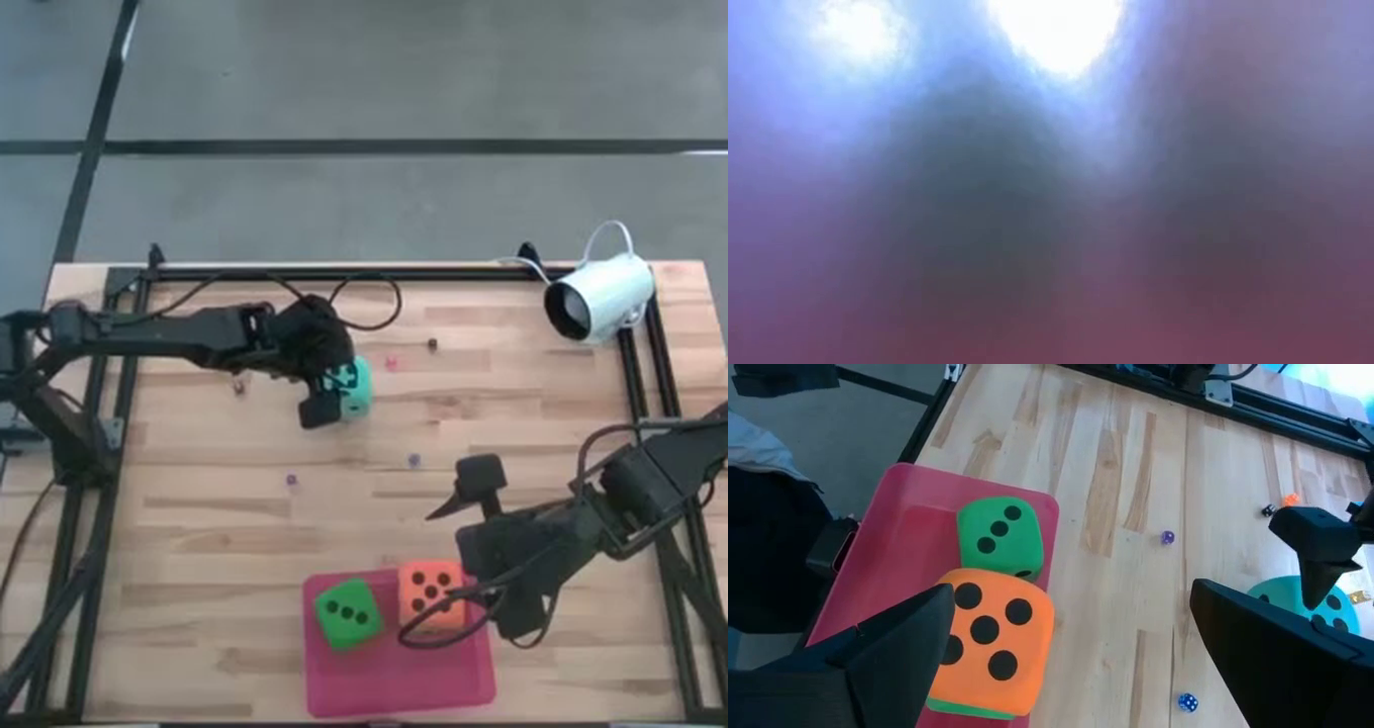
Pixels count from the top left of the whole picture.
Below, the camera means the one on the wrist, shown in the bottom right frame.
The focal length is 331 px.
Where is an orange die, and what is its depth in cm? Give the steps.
Position in the image: (990, 637)
Edge pixels: (975, 707), (1001, 574)
Size in pixels = √((1001 - 975)² + (707 - 574)²) = 136 px
True size ≈ 7.8 cm
Distance from the camera = focal length × true size / size in pixels = 331 × 7.8 / 136 = 19.0 cm
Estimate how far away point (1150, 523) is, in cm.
45.0
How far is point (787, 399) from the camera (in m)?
1.368
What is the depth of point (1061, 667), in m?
0.350
